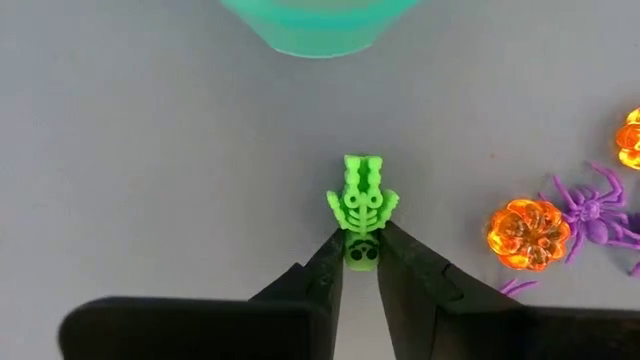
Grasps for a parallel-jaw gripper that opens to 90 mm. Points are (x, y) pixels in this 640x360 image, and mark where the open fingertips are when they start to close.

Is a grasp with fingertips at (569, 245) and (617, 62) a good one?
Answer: No

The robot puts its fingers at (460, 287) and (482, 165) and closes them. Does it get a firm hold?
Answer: No

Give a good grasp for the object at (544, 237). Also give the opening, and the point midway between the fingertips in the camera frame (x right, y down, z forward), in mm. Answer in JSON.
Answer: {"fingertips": [[507, 312], [543, 145]], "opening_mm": 57, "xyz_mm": [66, 16, 105]}

